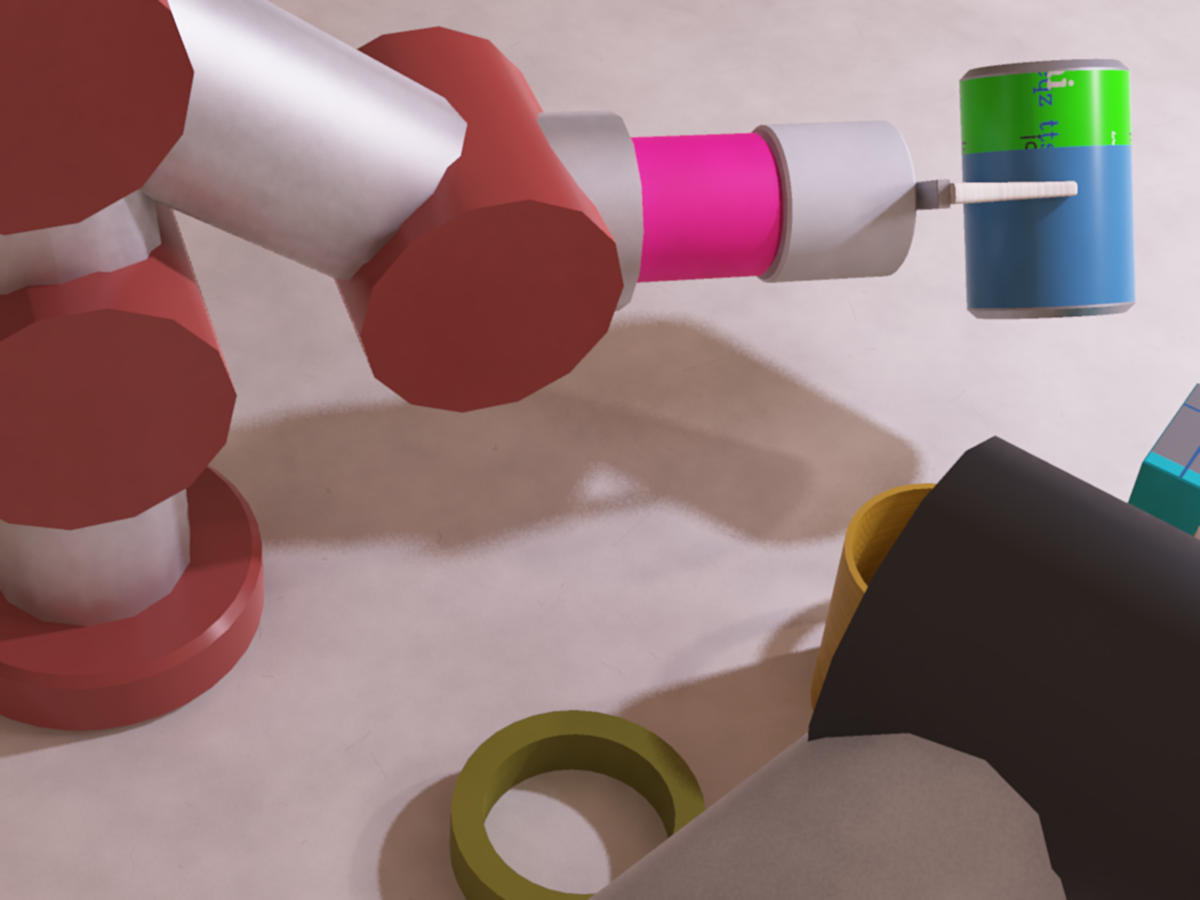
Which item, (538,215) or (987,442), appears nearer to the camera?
(987,442)

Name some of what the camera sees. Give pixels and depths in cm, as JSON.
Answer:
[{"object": "can", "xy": [1049, 145], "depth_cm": 92.6}]

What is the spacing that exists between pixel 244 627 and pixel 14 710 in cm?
9.9

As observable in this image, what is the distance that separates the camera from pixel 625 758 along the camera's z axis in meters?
0.883

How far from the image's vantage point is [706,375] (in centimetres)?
107.2

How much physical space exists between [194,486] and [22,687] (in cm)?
12.2

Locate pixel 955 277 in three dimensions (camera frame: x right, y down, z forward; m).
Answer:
(0.187, -0.091, 1.140)

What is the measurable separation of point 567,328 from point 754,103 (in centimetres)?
40.3

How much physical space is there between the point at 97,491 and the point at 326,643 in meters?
0.158

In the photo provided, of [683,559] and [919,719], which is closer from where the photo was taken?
[919,719]

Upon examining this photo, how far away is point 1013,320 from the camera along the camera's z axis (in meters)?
1.119

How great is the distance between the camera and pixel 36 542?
853 millimetres

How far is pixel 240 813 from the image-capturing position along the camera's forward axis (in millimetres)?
870

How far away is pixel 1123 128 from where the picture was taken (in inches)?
36.97

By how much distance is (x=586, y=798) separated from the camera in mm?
887

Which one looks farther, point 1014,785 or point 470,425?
point 470,425

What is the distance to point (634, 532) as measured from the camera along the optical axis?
994 mm

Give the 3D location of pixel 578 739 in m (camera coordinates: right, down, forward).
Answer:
(-0.009, 0.118, 0.883)
